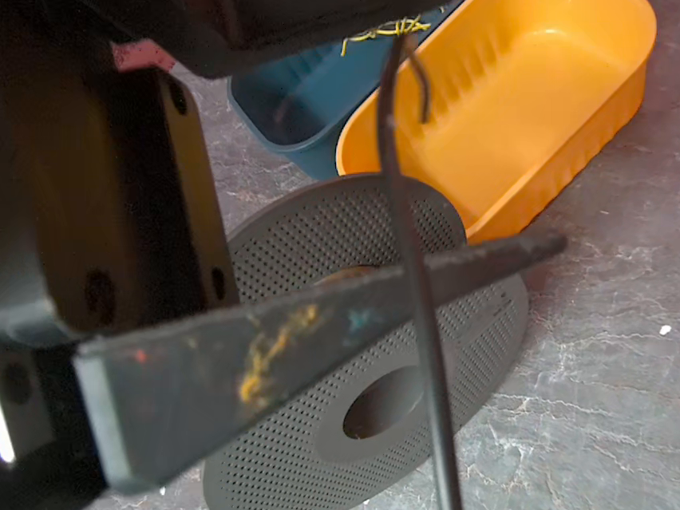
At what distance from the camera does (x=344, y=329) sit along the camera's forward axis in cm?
8.6

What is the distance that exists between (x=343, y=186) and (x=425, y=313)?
197 mm

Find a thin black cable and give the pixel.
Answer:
(436, 383)

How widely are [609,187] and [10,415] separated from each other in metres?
0.398

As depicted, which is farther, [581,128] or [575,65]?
[575,65]

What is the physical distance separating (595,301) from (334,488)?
214 millimetres

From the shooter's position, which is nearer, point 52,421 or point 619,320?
point 52,421

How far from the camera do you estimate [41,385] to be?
0.095 metres

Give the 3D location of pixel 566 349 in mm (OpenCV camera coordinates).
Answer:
(160, 62, 354)

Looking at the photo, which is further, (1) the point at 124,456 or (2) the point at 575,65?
(2) the point at 575,65

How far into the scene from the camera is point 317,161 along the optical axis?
503mm

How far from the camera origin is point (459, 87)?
48.8 centimetres

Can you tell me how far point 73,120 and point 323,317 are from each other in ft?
0.161

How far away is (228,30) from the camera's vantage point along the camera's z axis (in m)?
0.129

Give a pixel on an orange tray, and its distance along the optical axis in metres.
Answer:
(531, 84), 0.464 metres

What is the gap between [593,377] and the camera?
0.335 meters

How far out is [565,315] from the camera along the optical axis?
1.197 feet

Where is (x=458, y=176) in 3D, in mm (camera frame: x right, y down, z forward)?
(105, -63, 463)

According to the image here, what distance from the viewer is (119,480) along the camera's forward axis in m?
0.082
